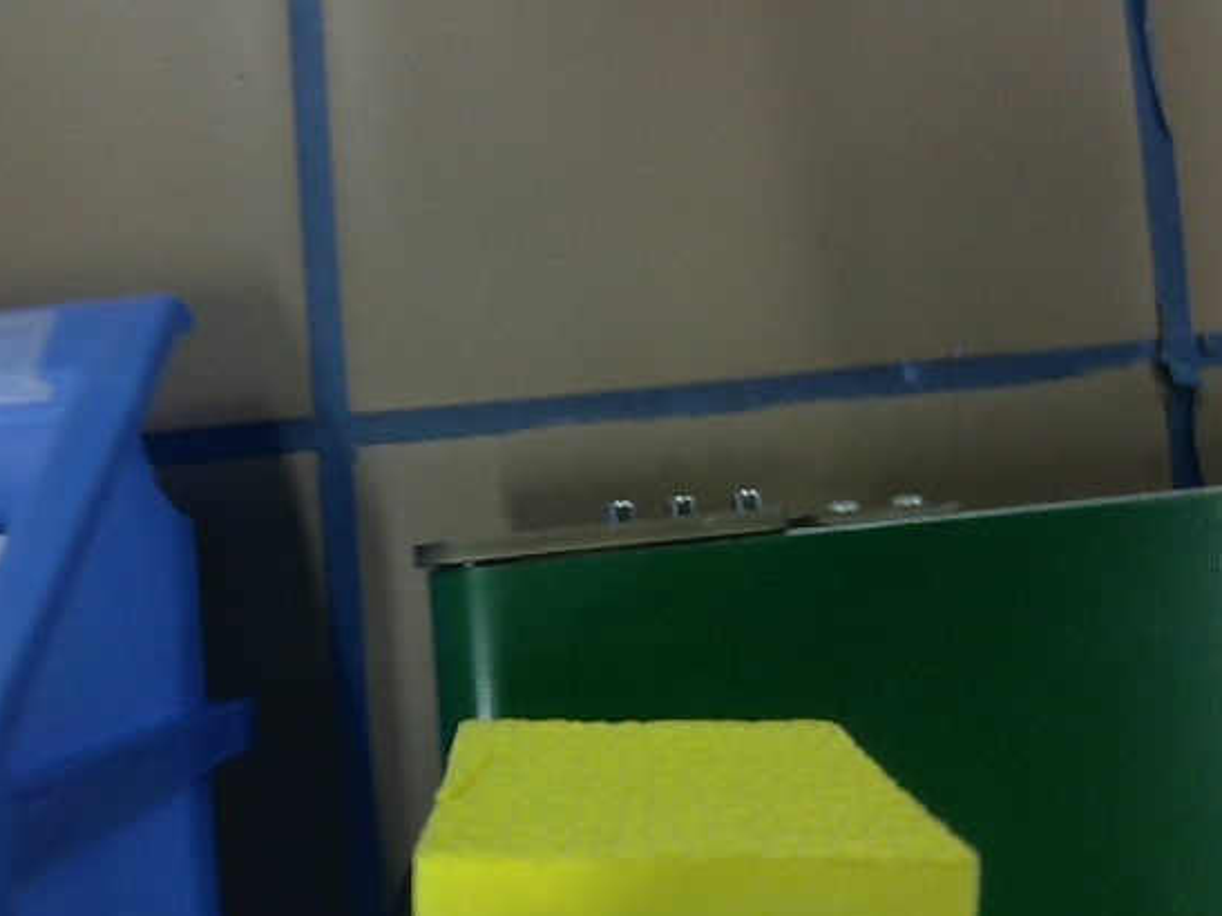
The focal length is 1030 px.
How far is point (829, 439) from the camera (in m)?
0.30
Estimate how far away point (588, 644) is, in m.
0.22
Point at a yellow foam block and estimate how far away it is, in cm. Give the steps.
Pixel: (651, 894)
Edges: (414, 895), (977, 895)
Size in pixels = 977 - 414 = 563 px
Actual size: about 5.9 cm
Distance from the camera = focal length * actual size / size in pixels = 1030 * 5.9 / 563 = 10.8 cm
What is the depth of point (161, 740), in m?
0.23
